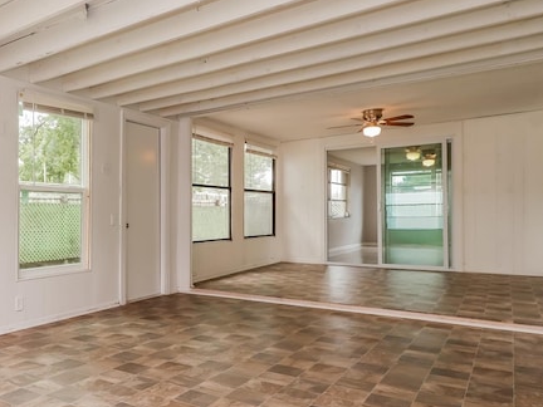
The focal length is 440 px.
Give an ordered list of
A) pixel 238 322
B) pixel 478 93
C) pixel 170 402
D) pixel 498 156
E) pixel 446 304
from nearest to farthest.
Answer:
pixel 170 402, pixel 238 322, pixel 446 304, pixel 478 93, pixel 498 156

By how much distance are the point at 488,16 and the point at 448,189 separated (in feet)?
17.2

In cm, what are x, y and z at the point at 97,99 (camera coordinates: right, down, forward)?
(-197, -117, 482)

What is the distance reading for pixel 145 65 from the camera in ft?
12.7

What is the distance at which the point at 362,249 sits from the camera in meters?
12.5

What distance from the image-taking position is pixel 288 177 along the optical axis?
9644 mm

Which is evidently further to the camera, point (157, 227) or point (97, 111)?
point (157, 227)

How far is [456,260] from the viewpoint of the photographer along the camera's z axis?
26.8 feet

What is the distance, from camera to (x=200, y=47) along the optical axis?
3565 millimetres

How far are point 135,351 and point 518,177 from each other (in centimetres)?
697

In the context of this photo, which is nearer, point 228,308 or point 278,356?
point 278,356

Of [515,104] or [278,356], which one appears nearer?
[278,356]

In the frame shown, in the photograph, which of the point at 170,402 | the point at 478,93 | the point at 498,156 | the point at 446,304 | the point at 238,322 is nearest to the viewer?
the point at 170,402

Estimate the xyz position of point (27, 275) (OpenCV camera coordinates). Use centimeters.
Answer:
(-238, 70, 402)

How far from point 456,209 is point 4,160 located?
282 inches

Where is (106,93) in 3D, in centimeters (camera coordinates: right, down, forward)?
(-181, -120, 468)

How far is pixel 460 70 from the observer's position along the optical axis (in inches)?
173

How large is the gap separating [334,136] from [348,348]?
6.07 meters

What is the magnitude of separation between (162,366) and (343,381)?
125cm

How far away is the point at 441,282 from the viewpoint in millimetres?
6943

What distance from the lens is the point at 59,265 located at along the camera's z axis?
4400 mm

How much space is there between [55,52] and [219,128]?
410 centimetres

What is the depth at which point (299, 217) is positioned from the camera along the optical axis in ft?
31.2
